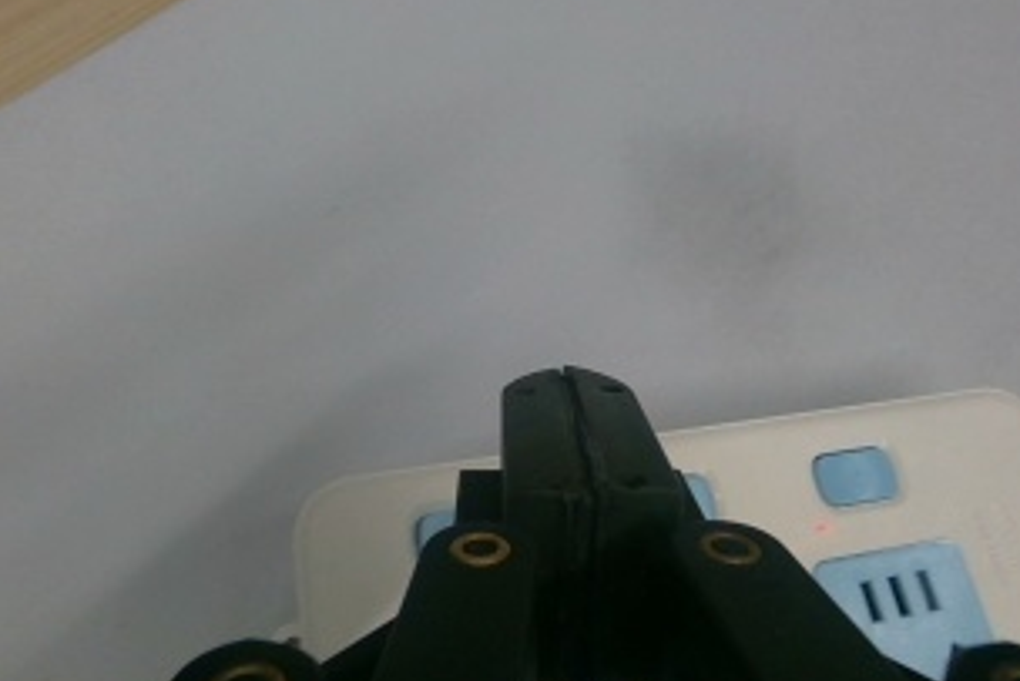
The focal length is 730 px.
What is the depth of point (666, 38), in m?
0.231
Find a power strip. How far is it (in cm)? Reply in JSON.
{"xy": [921, 535], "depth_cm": 15.0}
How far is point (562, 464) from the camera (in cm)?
8.4
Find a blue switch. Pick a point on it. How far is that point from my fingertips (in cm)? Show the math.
Where the fingertips would meet: at (559, 424), depth ≈ 11.2 cm
Blue switch: at (853, 474), depth ≈ 15.2 cm
Forward = object depth - fingertip depth = 15.2 - 11.2 = 4.0 cm
Right of the fingertips ≈ 6.6 cm
Down from the fingertips ≈ 1.3 cm
Distance = √(forward² + right² + down²) = √(4.0² + 6.6² + 1.3²) = 7.8 cm
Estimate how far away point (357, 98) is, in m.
0.210
